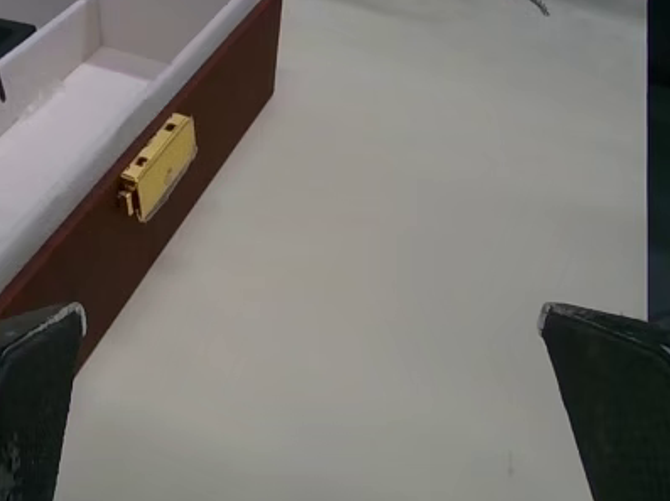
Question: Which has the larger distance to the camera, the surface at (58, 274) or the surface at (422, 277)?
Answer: The surface at (422, 277)

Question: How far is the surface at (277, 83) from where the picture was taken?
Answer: 30.5 cm

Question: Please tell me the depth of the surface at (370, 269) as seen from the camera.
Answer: 23.1 cm

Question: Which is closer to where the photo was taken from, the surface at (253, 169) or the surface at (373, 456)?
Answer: The surface at (373, 456)

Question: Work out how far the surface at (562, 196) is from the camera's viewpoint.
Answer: 26.9 cm

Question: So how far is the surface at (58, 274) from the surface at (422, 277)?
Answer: 12.1 cm

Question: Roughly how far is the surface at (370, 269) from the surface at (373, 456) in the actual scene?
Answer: 7.0 cm

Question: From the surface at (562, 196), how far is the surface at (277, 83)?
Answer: 13.2 cm

